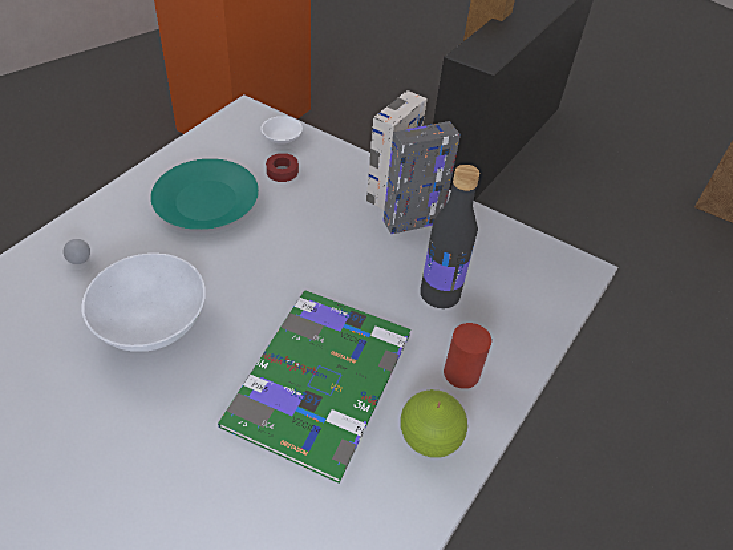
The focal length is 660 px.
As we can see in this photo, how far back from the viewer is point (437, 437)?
2.548 feet

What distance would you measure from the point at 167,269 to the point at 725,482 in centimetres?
164.5

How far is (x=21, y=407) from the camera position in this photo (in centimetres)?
82.5

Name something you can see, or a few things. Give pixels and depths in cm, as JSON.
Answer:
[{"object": "bowl", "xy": [144, 302], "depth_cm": 94.7}, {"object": "ball", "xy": [76, 251], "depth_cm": 96.5}, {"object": "book", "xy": [318, 384], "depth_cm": 86.9}]

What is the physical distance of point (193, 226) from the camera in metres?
1.039

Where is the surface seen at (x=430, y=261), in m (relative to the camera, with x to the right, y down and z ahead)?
(0.088, -0.020, 0.931)

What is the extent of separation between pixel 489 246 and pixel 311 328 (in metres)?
0.333

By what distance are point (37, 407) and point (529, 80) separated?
2081 millimetres

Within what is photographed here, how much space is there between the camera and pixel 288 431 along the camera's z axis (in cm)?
82.1

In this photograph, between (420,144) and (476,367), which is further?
(420,144)

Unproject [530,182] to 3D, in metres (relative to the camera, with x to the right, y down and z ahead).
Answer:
(0.640, -0.365, 2.670)

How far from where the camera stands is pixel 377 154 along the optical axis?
1049 mm

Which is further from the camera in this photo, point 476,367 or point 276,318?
point 276,318

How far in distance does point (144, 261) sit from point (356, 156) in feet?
1.487

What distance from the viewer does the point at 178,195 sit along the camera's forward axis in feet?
3.628

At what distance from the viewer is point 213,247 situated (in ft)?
3.398

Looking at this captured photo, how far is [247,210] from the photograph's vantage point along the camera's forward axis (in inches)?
42.02
